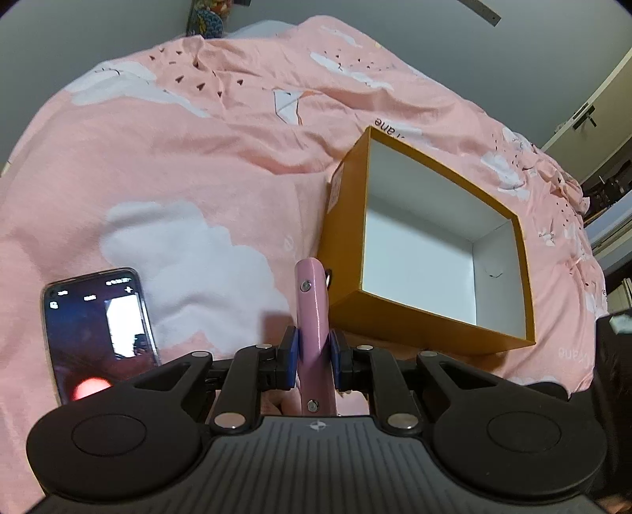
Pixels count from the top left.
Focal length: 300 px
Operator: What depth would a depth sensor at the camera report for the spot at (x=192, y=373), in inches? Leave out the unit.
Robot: 3.1
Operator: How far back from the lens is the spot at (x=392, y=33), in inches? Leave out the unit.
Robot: 53.2
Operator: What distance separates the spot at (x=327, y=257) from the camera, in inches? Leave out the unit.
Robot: 12.3
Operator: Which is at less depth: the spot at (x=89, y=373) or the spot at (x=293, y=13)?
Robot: spot at (x=89, y=373)
